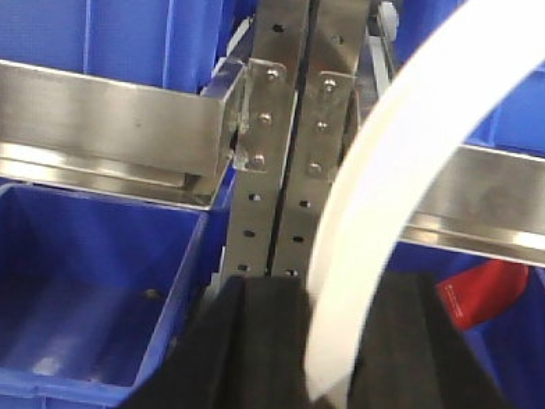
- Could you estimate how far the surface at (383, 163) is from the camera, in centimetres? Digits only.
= 9.2
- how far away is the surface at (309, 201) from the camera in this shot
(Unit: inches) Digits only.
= 27.3
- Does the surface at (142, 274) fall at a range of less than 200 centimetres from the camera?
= Yep.
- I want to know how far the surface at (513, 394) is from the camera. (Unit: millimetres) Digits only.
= 1228
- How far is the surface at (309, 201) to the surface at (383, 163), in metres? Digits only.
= 0.603
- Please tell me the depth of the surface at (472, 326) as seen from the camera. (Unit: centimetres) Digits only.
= 125.2
